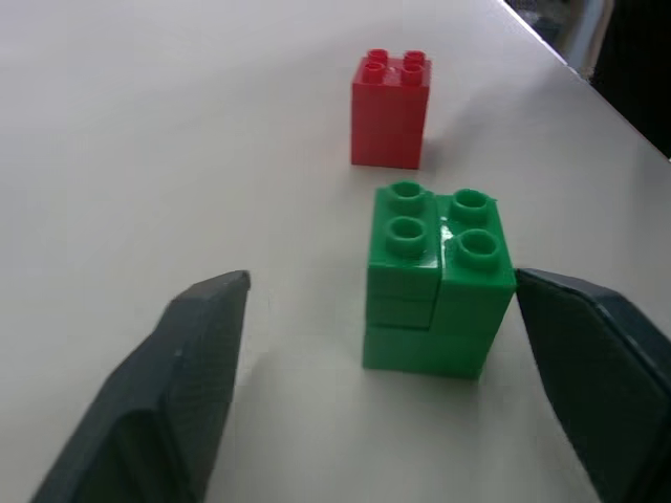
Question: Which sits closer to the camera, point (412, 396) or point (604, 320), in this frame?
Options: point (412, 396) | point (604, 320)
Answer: point (604, 320)

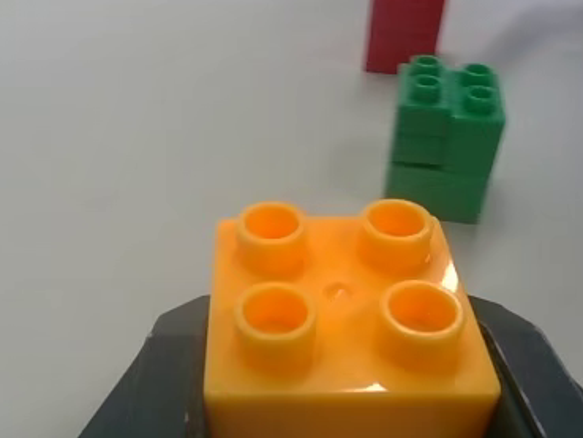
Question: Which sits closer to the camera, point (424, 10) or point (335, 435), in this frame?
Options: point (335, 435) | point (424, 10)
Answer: point (335, 435)

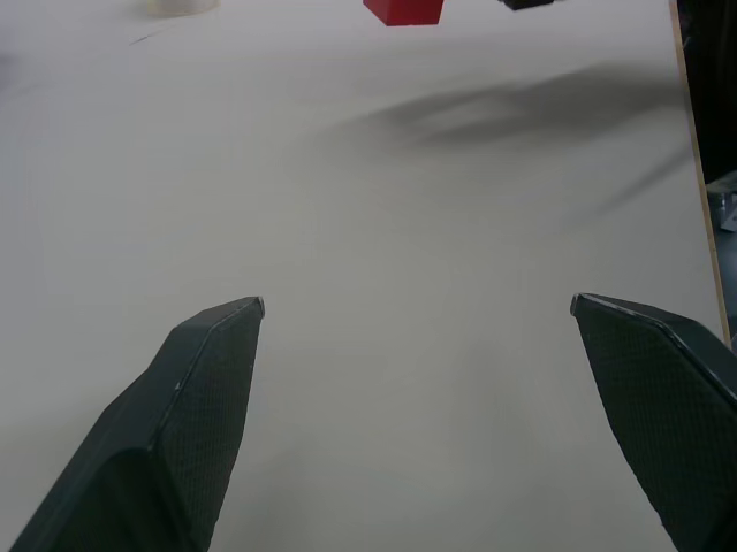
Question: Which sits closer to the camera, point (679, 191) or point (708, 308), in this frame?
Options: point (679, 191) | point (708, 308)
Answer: point (708, 308)

